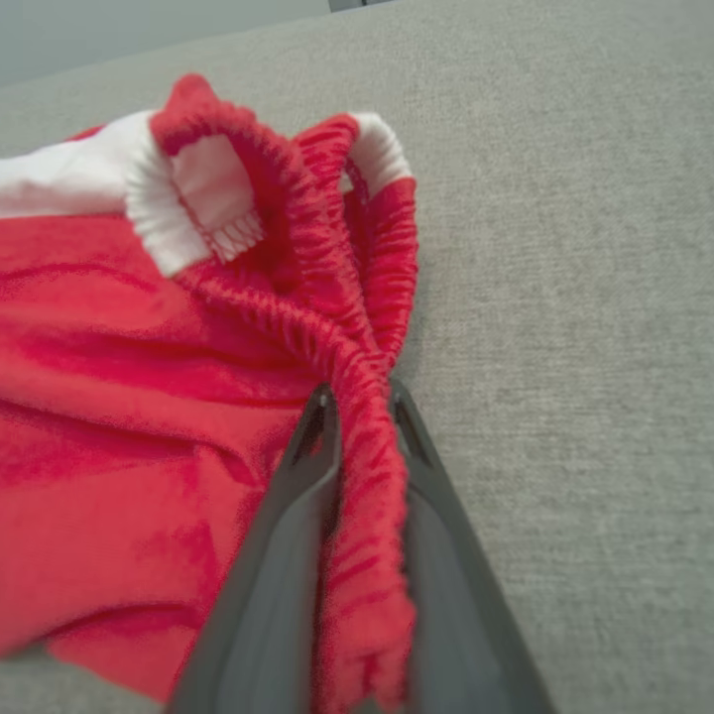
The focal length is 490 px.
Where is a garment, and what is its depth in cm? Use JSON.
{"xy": [29, 335], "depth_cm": 12.0}
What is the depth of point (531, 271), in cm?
12.2
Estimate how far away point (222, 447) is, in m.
0.103
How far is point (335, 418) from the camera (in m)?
0.091
